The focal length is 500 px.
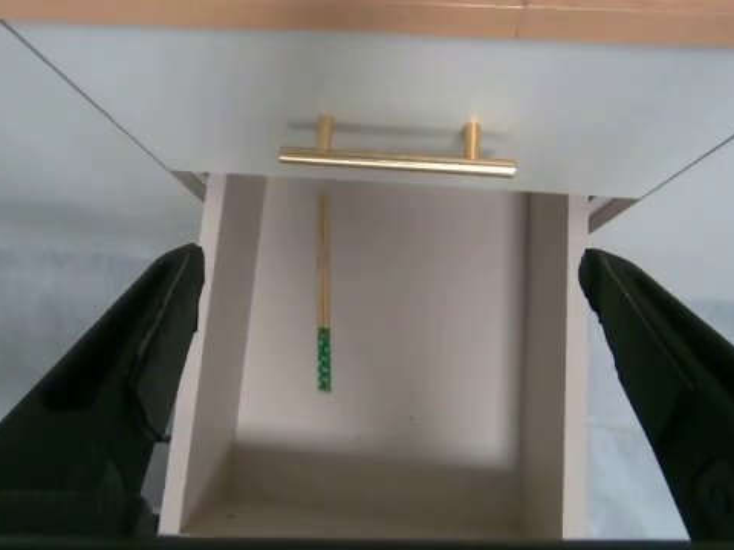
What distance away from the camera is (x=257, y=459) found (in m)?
0.569

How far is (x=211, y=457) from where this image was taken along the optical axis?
50.6 centimetres

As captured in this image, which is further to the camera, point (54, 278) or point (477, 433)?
point (54, 278)

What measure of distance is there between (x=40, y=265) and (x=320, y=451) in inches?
30.96

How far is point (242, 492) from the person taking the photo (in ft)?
1.846

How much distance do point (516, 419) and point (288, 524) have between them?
10.58 inches

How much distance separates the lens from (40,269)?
1012 mm

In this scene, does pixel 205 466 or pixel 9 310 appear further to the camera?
pixel 9 310

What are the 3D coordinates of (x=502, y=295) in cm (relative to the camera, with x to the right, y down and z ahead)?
(15.4, 2.4, 57.7)

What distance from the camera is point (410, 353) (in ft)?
1.899

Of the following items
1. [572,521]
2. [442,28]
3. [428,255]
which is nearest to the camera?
[442,28]

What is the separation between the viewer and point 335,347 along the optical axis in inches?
23.02

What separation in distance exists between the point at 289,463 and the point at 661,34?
0.525m

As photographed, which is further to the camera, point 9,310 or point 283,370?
point 9,310

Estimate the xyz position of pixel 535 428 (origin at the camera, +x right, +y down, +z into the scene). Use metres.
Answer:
(0.172, 0.157, 0.514)

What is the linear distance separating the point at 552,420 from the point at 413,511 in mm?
196

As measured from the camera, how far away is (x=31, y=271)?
101.2 centimetres

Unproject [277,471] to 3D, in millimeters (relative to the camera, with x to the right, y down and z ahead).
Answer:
(-102, 224, 568)

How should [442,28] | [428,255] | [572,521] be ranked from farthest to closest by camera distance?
[428,255], [572,521], [442,28]

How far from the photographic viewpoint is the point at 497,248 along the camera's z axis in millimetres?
578

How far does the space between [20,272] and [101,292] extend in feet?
0.608

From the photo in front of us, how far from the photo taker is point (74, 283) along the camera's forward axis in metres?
1.001

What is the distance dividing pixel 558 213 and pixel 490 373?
202mm
